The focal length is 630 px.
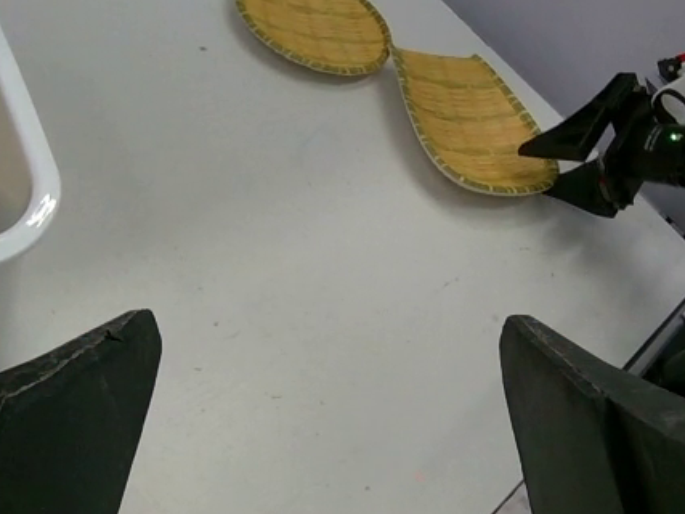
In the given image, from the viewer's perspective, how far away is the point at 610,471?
8.7 cm

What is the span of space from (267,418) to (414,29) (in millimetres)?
546

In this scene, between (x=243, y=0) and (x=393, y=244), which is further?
(x=243, y=0)

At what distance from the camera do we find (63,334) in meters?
0.41

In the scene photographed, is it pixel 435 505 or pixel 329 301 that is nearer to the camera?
pixel 435 505

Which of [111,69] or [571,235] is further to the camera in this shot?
[571,235]

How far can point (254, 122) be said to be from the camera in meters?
0.58

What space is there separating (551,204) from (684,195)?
235 millimetres

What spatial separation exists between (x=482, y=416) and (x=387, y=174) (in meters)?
0.24

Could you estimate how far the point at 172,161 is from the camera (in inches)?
20.44

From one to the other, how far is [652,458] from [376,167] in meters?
0.55

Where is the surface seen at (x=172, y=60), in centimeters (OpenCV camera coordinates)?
(-15.8, -18.3, 58.6)

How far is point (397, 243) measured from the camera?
56.3 centimetres

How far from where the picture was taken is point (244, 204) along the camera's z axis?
52.2 centimetres

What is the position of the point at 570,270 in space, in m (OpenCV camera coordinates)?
(0.230, 0.014, 0.631)

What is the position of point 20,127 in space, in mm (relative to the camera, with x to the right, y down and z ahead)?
(-148, -59, 289)

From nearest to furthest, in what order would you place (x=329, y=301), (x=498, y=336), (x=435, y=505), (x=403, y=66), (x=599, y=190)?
1. (x=435, y=505)
2. (x=329, y=301)
3. (x=498, y=336)
4. (x=599, y=190)
5. (x=403, y=66)

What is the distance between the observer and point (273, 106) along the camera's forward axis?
0.60 meters

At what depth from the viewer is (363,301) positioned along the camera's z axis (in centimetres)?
51.2

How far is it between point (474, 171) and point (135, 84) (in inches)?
13.25

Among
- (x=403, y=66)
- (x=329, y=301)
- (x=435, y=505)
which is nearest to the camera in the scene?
(x=435, y=505)

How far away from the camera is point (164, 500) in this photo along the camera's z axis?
37.4cm
